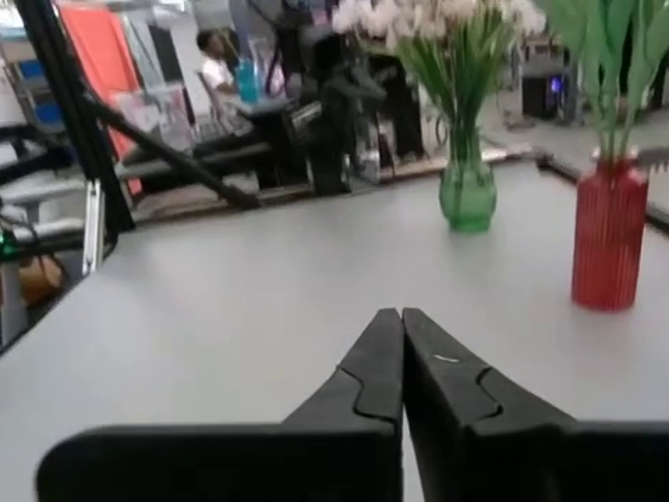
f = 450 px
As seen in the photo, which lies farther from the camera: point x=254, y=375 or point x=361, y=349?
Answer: Point x=254, y=375.
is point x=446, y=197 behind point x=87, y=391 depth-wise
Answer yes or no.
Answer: Yes.
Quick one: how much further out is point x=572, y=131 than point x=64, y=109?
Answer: 3592mm.
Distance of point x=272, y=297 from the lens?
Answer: 501mm.
